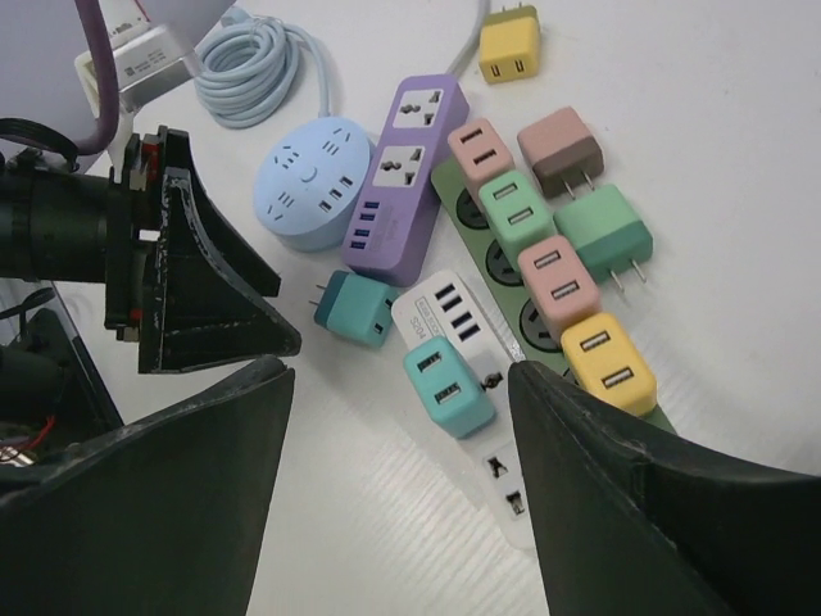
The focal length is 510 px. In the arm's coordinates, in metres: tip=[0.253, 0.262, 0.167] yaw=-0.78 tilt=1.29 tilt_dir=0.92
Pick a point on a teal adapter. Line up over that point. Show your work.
Teal adapter: pixel (454, 398)
Spot straight below the gripper: (505, 430)
Offset right in the picture ≈ -0.013 m
Offset up in the picture ≈ 0.009 m
Picture right, in the arm's axes = (cos(yaw), sin(yaw)) = (cos(-0.78), sin(-0.78)) = (0.711, -0.703)
Picture up, in the arm's axes = (-sin(yaw), cos(yaw)) = (0.703, 0.711)
Move = offset right · picture right + offset up · picture up = -0.013 · (0.711, -0.703) + 0.009 · (0.703, 0.711) = (-0.003, 0.016) m
New position = tip + move = (0.253, 0.262) + (-0.003, 0.016) = (0.250, 0.278) m
Distance to move = √((-0.003)² + 0.016²) = 0.016 m
Lined up before the move (within 0.02 m)? 0.016 < 0.02, so yes
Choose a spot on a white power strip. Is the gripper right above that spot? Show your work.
White power strip: pixel (440, 307)
Spot straight below the gripper: (505, 430)
Offset right in the picture ≈ -0.036 m
Offset up in the picture ≈ 0.074 m
Picture right, in the arm's axes = (cos(yaw), sin(yaw)) = (cos(-0.78), sin(-0.78)) = (0.711, -0.703)
Picture up, in the arm's axes = (-sin(yaw), cos(yaw)) = (0.703, 0.711)
Move = offset right · picture right + offset up · picture up = -0.036 · (0.711, -0.703) + 0.074 · (0.703, 0.711) = (0.026, 0.078) m
New position = tip + move = (0.253, 0.262) + (0.026, 0.078) = (0.279, 0.340) m
Distance to move = √(0.026² + 0.078²) = 0.082 m
Lined up (within 0.02 m)? 0.082 ≥ 0.02, so no
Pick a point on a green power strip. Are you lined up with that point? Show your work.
Green power strip: pixel (506, 285)
Spot straight below the gripper: (505, 430)
Offset right in the picture ≈ 0.005 m
Offset up in the picture ≈ 0.082 m
Picture right, in the arm's axes = (cos(yaw), sin(yaw)) = (cos(-0.78), sin(-0.78)) = (0.711, -0.703)
Picture up, in the arm's axes = (-sin(yaw), cos(yaw)) = (0.703, 0.711)
Move = offset right · picture right + offset up · picture up = 0.005 · (0.711, -0.703) + 0.082 · (0.703, 0.711) = (0.061, 0.055) m
New position = tip + move = (0.253, 0.262) + (0.061, 0.055) = (0.314, 0.317) m
Distance to move = √(0.061² + 0.055²) = 0.082 m
Lined up (within 0.02 m)? 0.082 ≥ 0.02, so no
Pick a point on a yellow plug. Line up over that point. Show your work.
Yellow plug: pixel (511, 32)
Spot straight below the gripper: (505, 430)
Offset right in the picture ≈ 0.022 m
Offset up in the picture ≈ 0.282 m
Picture right, in the arm's axes = (cos(yaw), sin(yaw)) = (cos(-0.78), sin(-0.78)) = (0.711, -0.703)
Picture up, in the arm's axes = (-sin(yaw), cos(yaw)) = (0.703, 0.711)
Move = offset right · picture right + offset up · picture up = 0.022 · (0.711, -0.703) + 0.282 · (0.703, 0.711) = (0.214, 0.185) m
New position = tip + move = (0.253, 0.262) + (0.214, 0.185) = (0.467, 0.447) m
Distance to move = √(0.214² + 0.185²) = 0.283 m
Lined up before the move (within 0.02 m)? 0.283 ≥ 0.02, so no
